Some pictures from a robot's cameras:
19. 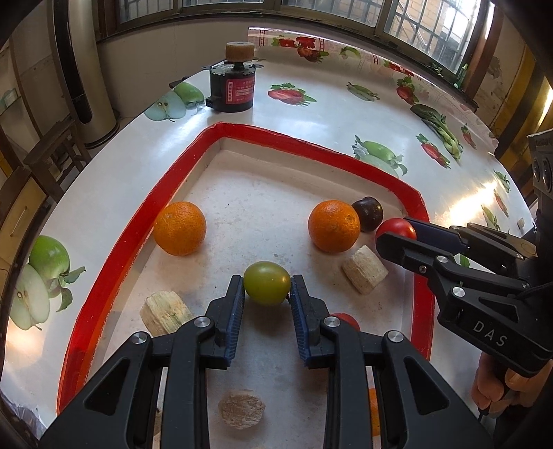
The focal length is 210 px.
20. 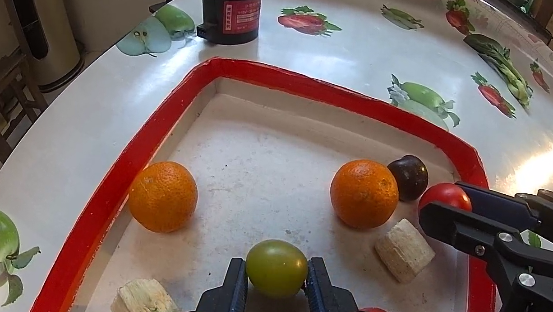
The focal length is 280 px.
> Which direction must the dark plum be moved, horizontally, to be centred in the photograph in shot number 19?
Left.
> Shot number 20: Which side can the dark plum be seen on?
Right.
